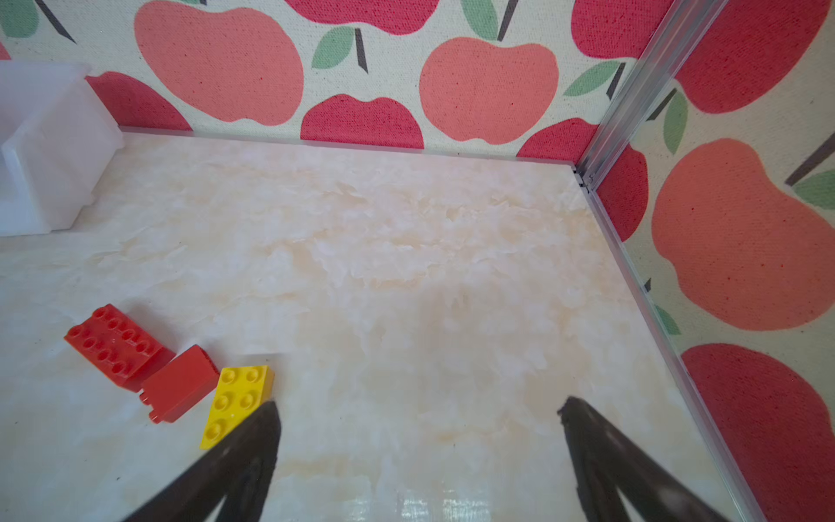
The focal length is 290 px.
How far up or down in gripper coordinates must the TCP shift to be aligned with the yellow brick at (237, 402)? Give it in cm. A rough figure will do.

9 down

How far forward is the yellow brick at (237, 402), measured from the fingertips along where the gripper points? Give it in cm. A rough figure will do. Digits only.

7

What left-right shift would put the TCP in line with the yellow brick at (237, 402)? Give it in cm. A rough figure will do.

13 left

